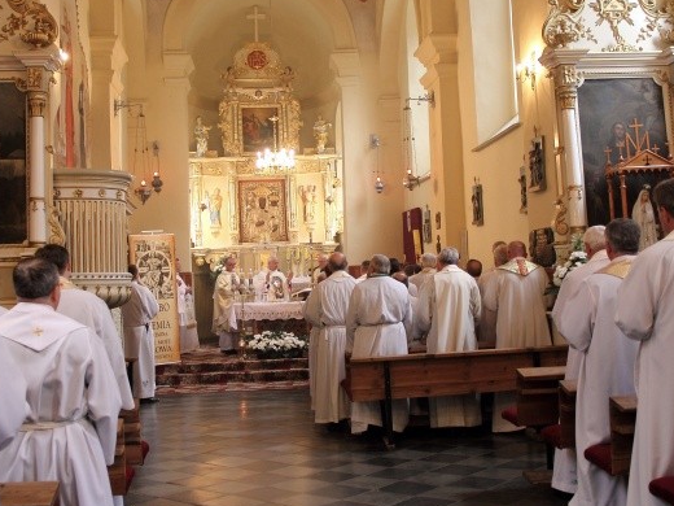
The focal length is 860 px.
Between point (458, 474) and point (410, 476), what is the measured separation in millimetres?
364

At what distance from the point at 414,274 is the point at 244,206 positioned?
974 cm

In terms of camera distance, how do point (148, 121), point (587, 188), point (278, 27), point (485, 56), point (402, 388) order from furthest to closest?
point (278, 27), point (148, 121), point (485, 56), point (587, 188), point (402, 388)

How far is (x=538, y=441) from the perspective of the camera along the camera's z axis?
7.71 m

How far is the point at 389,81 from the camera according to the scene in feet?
63.4

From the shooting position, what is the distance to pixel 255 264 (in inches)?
781

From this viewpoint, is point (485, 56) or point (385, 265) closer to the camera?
point (385, 265)

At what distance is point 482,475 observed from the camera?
646cm

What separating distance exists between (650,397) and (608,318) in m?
1.08

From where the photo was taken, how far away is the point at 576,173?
916 centimetres

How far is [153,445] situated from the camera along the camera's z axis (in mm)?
8100

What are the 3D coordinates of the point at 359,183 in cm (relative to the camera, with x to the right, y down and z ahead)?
(51, -156, 1931)

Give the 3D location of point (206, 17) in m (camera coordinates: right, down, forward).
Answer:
(-3.10, -5.60, 20.23)

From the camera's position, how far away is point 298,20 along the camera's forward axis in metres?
21.2

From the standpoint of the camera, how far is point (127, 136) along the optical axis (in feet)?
59.8

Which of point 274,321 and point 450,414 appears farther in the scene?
point 274,321

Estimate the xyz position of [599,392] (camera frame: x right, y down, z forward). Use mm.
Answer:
(1478, 785, 4882)

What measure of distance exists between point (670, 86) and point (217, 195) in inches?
497

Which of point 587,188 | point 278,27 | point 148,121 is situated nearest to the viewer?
point 587,188

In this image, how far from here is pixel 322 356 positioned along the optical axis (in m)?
9.21

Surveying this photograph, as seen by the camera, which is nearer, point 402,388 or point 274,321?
point 402,388

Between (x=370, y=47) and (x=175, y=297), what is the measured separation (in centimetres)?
855

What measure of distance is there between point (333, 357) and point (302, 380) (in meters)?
3.99
